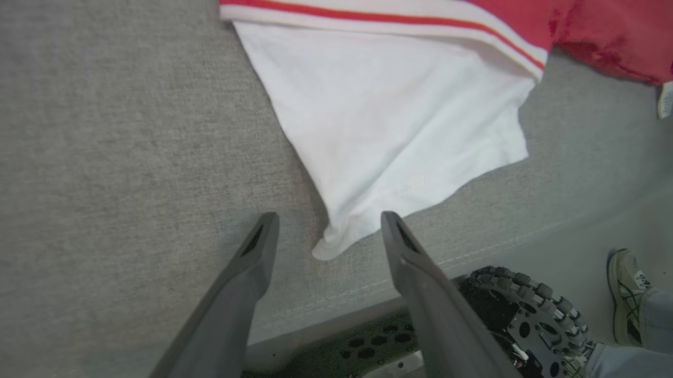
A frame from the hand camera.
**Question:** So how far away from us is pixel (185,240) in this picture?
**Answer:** 10.5 cm.

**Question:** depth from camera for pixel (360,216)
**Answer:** 12.7 cm.

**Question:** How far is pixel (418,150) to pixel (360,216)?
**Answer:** 4.7 cm.

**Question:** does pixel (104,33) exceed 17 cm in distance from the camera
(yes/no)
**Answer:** No.

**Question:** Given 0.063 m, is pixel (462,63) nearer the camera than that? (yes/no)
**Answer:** No.

